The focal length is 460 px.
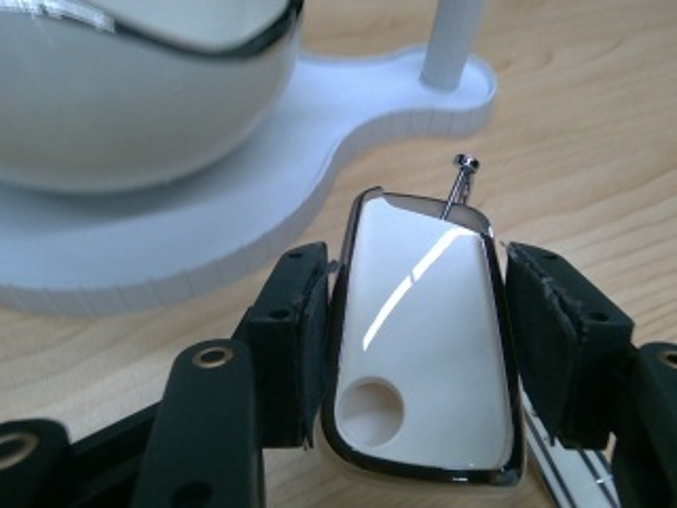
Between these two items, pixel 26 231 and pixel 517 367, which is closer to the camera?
pixel 517 367

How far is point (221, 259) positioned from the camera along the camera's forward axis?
158mm

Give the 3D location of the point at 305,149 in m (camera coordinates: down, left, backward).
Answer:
(-0.043, 0.013, -0.192)

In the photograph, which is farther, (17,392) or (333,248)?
(333,248)

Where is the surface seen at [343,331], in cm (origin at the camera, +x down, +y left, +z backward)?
(1.5, -0.1, -9.0)

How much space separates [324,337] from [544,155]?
0.177 meters

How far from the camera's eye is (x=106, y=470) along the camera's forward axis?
6.3 centimetres

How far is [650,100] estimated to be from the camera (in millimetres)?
255

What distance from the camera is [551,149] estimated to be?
222 mm

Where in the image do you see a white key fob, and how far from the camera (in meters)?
(422,350), 0.086 meters

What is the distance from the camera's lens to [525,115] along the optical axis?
0.238 meters

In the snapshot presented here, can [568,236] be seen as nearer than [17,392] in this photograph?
No

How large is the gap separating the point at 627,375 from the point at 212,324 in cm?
12.5

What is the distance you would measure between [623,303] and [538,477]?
0.079 m

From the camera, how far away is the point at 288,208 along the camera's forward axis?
6.74 inches

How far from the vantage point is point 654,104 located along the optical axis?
25.2 centimetres

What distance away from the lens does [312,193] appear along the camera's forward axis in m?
0.178

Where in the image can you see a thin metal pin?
(462, 178)

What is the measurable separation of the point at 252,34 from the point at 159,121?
0.121ft
